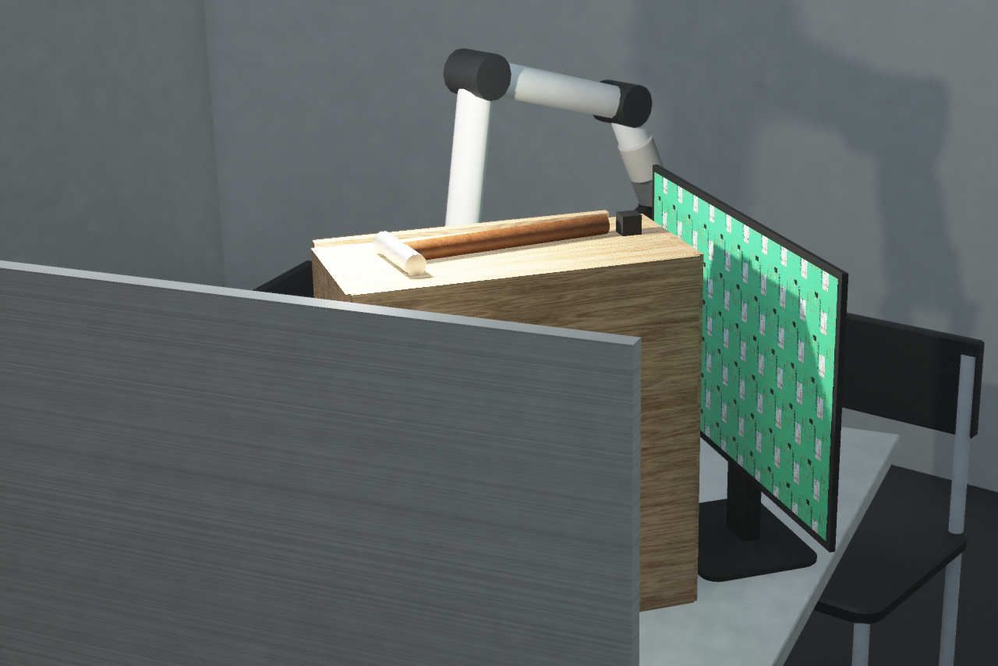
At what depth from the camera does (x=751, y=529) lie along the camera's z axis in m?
2.336

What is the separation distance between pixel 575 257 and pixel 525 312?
10.1 cm

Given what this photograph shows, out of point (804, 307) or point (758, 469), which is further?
point (758, 469)

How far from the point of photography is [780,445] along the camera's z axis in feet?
7.096

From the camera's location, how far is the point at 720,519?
94.68 inches

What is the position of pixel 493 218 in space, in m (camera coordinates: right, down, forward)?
(-0.019, -0.363, 5.434)

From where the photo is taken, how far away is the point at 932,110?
438.5 centimetres

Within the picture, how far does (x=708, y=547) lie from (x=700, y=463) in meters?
0.306

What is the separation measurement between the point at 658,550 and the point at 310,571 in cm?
68.2

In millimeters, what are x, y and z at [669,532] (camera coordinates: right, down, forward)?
(215, 251, 2154)

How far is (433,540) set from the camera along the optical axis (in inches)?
60.03

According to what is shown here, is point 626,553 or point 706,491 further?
point 706,491

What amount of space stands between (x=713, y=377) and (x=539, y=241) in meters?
0.389

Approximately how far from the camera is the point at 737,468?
230.2cm

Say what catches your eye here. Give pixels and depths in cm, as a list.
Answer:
- hammer [484,241]: 206.4 cm

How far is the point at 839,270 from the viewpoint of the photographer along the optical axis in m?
1.966

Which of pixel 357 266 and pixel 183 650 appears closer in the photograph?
pixel 183 650

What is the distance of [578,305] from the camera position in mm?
2018
